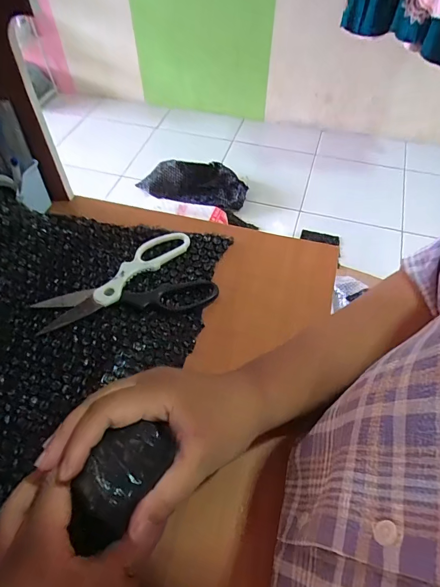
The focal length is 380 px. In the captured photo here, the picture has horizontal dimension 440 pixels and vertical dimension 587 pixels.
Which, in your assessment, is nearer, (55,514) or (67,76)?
(55,514)

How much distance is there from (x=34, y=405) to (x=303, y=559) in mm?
262

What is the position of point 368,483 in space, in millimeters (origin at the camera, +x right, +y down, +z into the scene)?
(78, 99, 197)

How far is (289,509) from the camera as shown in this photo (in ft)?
0.880

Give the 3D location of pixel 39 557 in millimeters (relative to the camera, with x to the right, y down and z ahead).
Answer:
(-102, 149, 212)

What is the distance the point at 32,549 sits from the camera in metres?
0.214

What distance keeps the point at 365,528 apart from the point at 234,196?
4.817 ft

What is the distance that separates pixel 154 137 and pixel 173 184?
0.498 meters

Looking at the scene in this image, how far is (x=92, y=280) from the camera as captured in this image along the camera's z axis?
17.18 inches

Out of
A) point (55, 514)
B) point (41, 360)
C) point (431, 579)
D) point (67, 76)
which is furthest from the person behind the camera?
point (67, 76)

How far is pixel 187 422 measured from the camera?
0.256 m

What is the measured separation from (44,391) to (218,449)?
0.640 ft

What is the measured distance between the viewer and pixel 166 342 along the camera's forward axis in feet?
1.279

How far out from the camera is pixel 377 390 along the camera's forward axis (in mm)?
221

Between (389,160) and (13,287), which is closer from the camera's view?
(13,287)

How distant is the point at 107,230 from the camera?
0.477 m

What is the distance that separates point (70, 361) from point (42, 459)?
0.144 meters

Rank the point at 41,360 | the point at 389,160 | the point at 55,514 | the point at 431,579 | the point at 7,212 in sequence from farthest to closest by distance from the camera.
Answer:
the point at 389,160 > the point at 7,212 > the point at 41,360 > the point at 55,514 > the point at 431,579

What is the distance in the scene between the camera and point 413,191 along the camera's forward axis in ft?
5.269

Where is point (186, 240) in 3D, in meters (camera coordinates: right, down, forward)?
(-0.041, -0.065, 0.461)

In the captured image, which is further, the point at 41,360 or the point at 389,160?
the point at 389,160

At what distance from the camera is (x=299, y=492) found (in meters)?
0.266

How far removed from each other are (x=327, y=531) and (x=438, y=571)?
0.061m
